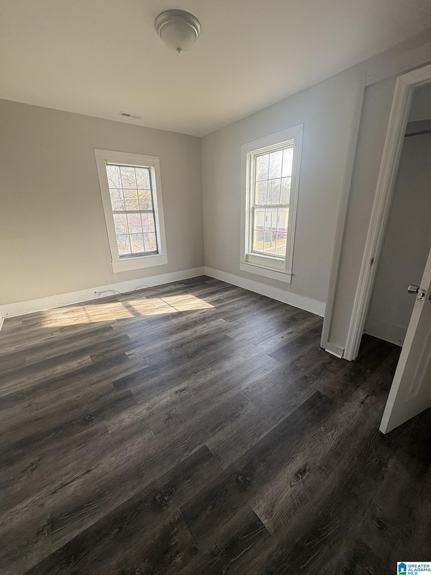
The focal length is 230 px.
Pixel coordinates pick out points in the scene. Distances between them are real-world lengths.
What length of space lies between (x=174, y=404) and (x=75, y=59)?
3065mm

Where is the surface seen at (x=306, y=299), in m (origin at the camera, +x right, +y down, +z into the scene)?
(1.28, 0.17, 3.19)

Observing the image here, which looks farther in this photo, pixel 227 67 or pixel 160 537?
pixel 227 67

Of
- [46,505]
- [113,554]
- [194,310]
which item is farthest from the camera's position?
[194,310]

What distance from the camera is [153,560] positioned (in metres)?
0.96

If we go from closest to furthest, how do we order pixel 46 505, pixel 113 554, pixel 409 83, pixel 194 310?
pixel 113 554
pixel 46 505
pixel 409 83
pixel 194 310

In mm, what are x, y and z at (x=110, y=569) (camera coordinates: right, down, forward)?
(-427, 1148, 930)

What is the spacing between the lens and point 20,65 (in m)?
2.10

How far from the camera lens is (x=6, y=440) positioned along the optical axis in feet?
4.88

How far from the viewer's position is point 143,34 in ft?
5.80

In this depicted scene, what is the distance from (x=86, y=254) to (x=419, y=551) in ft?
14.2

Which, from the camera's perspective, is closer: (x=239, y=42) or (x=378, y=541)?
(x=378, y=541)

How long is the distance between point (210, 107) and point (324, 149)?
1629mm

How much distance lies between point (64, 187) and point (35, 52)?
162 cm

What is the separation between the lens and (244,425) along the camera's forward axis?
1551 millimetres

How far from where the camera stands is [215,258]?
4.78m

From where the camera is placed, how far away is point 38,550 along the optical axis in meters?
0.99

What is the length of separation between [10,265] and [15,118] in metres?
1.84

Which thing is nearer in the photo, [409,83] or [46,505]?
[46,505]

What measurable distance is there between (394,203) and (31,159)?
171 inches

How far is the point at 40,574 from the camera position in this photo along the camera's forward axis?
3.02 feet

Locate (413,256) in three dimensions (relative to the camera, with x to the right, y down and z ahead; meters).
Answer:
(1.93, -0.30, 2.22)

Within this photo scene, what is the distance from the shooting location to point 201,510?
3.66 ft
